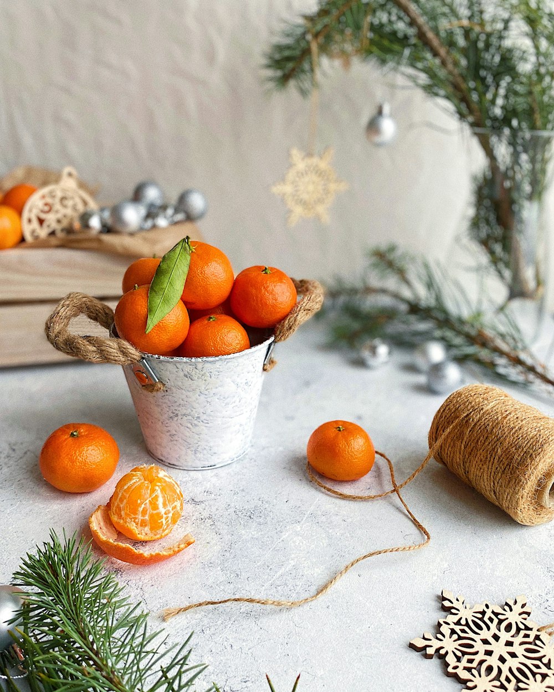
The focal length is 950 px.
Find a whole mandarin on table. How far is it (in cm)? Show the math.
Pixel: (78, 457)
Edge pixels: (39, 466), (118, 448)
Apparent size = √((118 - 39)² + (466 - 448)²) = 81 px
True size ≈ 6.0 cm
Depth = focal length × true size / apparent size = 950 × 6.0 / 81 = 70.4 cm
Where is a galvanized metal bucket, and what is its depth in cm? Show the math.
Pixel: (184, 387)
Edge pixels: (47, 337), (259, 397)
Apparent size = √((259 - 47)² + (397 - 337)²) = 220 px
True size ≈ 16.9 cm
Depth = focal length × true size / apparent size = 950 × 16.9 / 220 = 73.0 cm
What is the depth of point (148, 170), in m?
1.08
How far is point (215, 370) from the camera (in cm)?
71.1
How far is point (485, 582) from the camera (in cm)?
65.4
